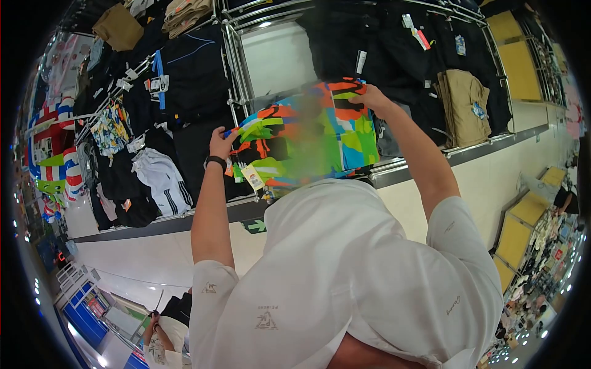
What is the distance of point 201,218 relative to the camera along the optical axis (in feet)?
1.23

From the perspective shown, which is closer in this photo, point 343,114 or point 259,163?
point 343,114

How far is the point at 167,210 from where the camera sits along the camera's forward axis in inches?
29.72

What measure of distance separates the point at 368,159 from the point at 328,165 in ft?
0.42

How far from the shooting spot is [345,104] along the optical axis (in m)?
0.53

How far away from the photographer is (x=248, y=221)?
66.38 inches

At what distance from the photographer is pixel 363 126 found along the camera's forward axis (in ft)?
1.76

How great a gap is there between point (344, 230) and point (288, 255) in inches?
3.63

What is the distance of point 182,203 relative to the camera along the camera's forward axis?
2.392 feet

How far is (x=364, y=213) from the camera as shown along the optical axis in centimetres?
30.8

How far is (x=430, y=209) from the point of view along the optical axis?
0.31 m

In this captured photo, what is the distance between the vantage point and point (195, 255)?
0.32 metres

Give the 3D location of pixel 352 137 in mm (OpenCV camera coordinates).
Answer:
(152, -127, 549)

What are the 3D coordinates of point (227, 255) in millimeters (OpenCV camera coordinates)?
(-155, 157, 348)

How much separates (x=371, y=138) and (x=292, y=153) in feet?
0.84

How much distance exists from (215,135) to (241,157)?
0.11 m

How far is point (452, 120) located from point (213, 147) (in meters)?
0.96

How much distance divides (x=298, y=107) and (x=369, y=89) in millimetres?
223

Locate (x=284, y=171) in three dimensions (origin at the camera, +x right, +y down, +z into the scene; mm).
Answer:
(-59, -27, 630)
